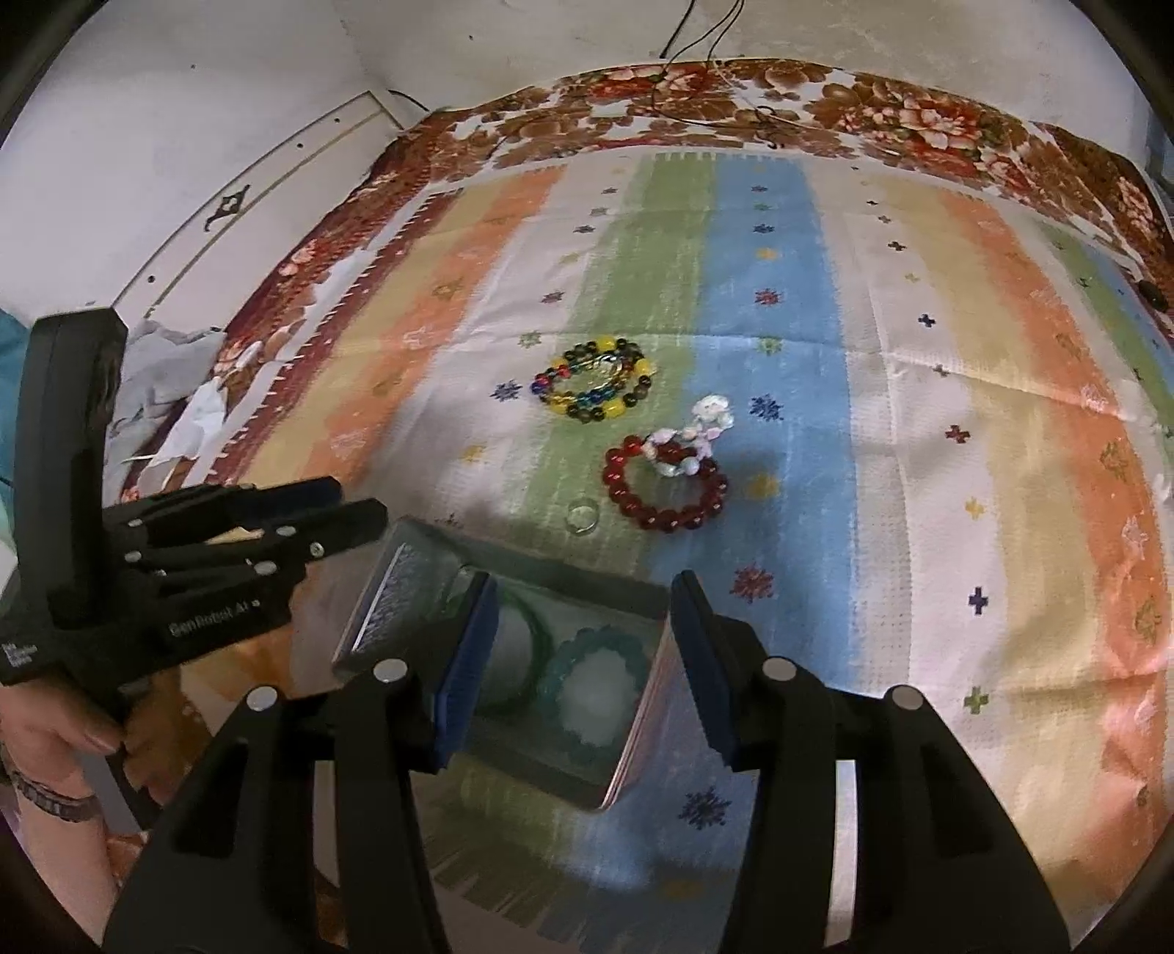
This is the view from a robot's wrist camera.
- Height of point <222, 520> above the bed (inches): 5.3
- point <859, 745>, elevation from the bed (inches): 5.9
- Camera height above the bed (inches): 9.2
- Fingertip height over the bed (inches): 4.2
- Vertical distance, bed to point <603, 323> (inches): 0.0
